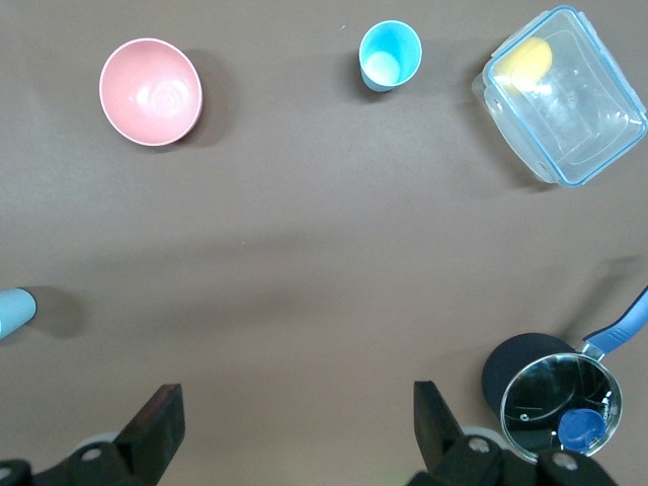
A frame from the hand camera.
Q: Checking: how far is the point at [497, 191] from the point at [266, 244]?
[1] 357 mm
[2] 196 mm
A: 1
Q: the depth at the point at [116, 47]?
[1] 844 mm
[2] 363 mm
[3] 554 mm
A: 3
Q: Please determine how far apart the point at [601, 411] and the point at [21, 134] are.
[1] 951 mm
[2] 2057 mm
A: 1
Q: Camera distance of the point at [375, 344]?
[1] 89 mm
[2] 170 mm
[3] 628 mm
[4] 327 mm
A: 3
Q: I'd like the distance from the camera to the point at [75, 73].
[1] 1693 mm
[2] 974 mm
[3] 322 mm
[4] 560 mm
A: 4
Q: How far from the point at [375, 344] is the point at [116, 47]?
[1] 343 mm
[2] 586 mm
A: 2
